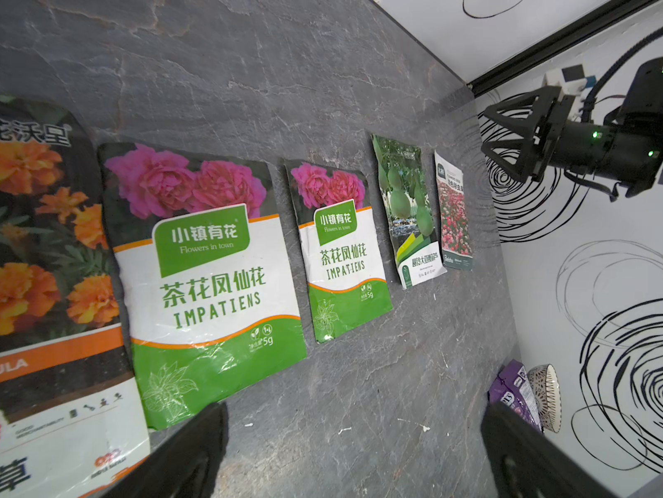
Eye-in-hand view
Q: Say the move that gets the fingers lined up with the orange packet at (32, 258).
A: Left by 5.7 inches, up by 1.2 inches
Q: Estimate how much forward motion is left before the fingertips come level with the orange packet at (32, 258).
A: Approx. 1.9 inches
